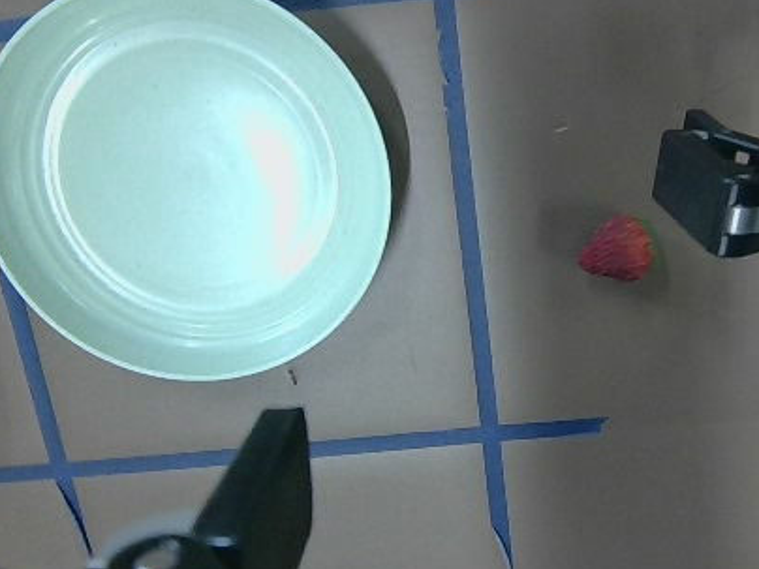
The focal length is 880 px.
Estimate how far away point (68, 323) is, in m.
0.43
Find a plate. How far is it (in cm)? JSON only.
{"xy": [181, 158], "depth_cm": 42.5}
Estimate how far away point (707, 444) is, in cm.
47.6
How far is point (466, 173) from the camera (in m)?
0.43
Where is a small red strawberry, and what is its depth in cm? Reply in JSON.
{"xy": [619, 252], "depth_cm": 43.5}
